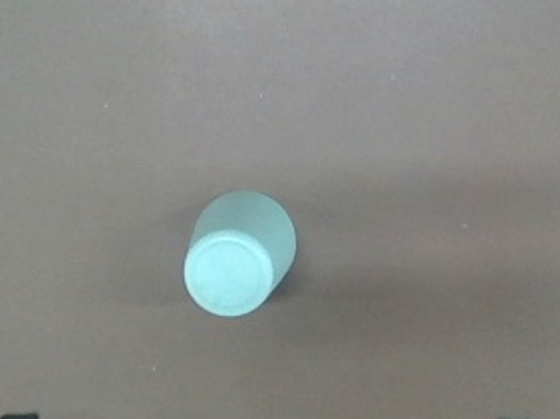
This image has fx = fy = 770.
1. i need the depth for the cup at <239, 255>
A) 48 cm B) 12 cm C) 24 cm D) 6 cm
A
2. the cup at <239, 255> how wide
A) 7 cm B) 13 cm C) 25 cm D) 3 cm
A
